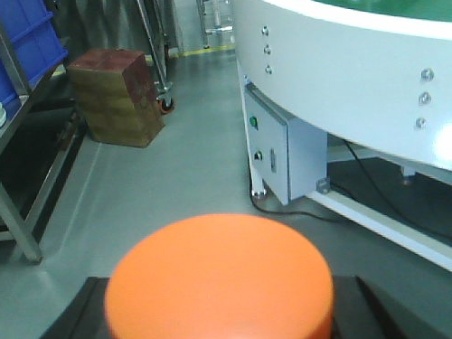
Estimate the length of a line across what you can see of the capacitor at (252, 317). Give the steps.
Physical span ≈ 4.2 cm
Edge pixels: (107, 317), (332, 317)
Span in the image = 332 - 107 = 225 px
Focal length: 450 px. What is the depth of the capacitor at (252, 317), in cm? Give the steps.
Depth = focal length * physical span / span in the image = 450 * 4.2 / 225 = 8.4 cm
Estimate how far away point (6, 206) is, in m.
1.400
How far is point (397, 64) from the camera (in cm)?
71.3
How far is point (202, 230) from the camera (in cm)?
9.4
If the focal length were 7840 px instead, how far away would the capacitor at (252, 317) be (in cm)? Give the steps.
Depth = focal length * physical span / span in the image = 7840 * 4.2 / 225 = 146.3 cm
